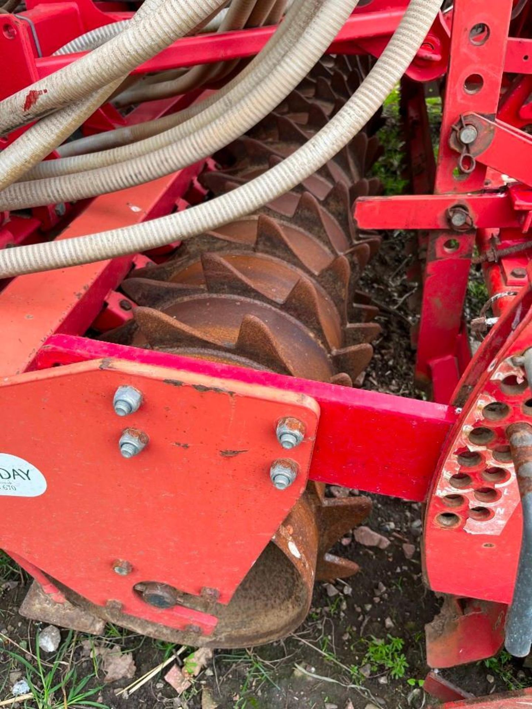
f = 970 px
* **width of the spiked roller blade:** 0.42 metres
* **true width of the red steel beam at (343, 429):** 0.12 metres
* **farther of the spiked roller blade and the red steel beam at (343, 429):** the spiked roller blade
